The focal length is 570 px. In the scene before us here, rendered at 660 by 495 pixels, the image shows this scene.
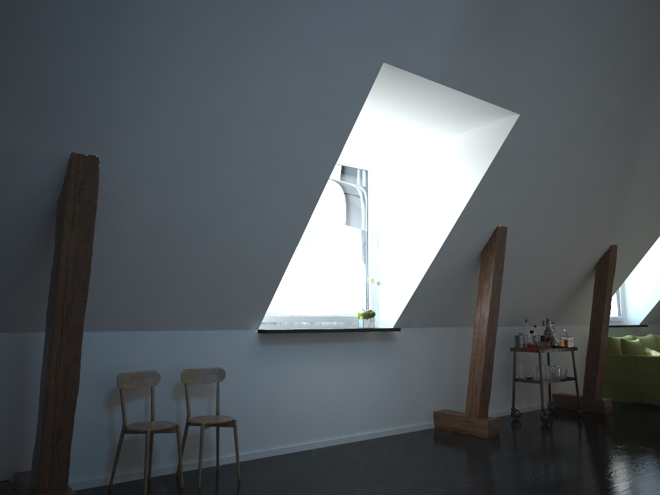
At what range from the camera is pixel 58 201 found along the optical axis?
2.97m

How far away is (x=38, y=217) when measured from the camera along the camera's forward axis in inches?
118

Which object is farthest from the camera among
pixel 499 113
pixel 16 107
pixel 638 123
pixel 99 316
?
pixel 638 123

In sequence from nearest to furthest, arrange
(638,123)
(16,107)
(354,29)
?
(16,107)
(354,29)
(638,123)

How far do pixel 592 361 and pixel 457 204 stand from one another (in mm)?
3020

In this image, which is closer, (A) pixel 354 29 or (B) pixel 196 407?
(A) pixel 354 29

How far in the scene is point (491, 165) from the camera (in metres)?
4.57

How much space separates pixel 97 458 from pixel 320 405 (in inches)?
69.3

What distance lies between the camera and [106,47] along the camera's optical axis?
105 inches

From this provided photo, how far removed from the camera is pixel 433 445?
4700mm

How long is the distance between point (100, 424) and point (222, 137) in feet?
6.42

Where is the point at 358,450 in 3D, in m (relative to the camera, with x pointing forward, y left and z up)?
(4.53, -0.22, -1.61)

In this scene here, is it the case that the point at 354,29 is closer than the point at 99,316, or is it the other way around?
the point at 354,29

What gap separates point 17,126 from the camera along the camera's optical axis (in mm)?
2692

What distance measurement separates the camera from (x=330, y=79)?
3.37 m

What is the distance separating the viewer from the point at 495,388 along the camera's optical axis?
6126mm

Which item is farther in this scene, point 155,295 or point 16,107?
point 155,295

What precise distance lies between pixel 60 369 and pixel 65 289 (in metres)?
0.41

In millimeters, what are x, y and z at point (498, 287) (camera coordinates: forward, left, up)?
(5152, -1519, -357)

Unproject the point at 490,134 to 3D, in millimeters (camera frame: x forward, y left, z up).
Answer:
(4565, -1284, 904)

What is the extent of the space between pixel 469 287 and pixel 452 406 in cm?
121

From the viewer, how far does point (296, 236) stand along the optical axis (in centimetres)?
398

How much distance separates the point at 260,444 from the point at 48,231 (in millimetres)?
2208
